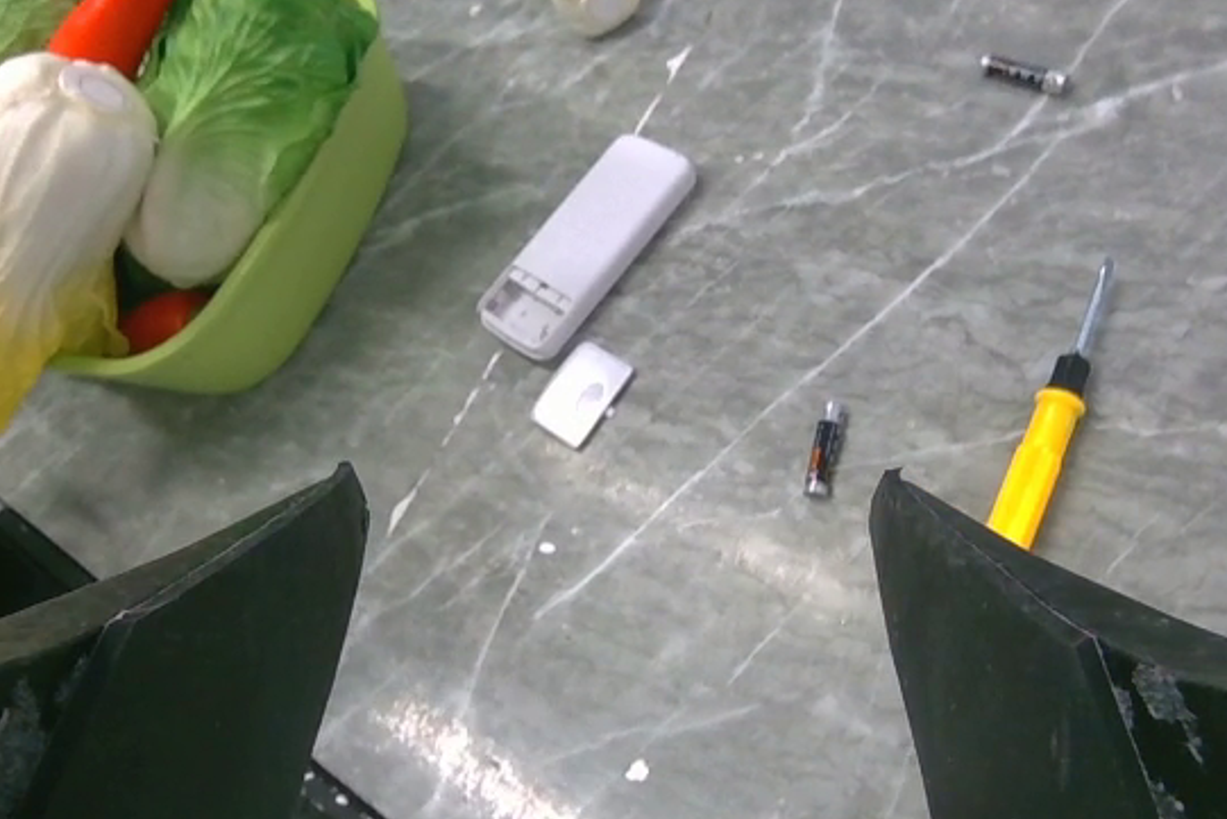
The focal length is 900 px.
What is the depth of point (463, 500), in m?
0.440
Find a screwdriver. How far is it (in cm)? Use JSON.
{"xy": [1026, 493], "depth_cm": 33.5}
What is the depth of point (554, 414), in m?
0.438
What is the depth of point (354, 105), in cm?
48.6
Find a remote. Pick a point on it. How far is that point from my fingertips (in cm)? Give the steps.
Where the fingertips would meet: at (616, 498), depth ≈ 14.9 cm
Remote: at (622, 200), depth ≈ 46.6 cm
Forward = object depth - fingertip depth = 46.6 - 14.9 = 31.7 cm
Right of the fingertips ≈ -0.8 cm
Down from the fingertips ≈ -11.6 cm
Total distance = √(forward² + right² + down²) = √(31.7² + (-0.8)² + (-11.6)²) = 33.8 cm
